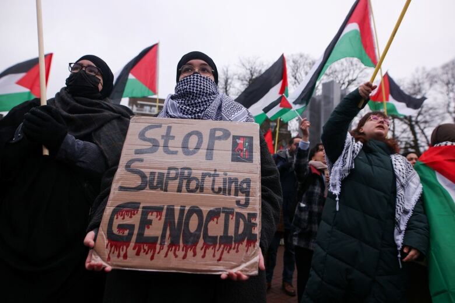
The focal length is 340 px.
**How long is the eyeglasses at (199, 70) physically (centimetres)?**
14.5 cm

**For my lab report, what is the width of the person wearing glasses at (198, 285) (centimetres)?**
56.5 cm

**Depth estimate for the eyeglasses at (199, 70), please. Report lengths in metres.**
1.397 m

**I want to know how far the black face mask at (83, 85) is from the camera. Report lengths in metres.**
1.481 m

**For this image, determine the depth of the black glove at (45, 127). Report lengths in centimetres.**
121.7 cm

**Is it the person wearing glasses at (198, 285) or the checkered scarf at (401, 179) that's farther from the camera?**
The checkered scarf

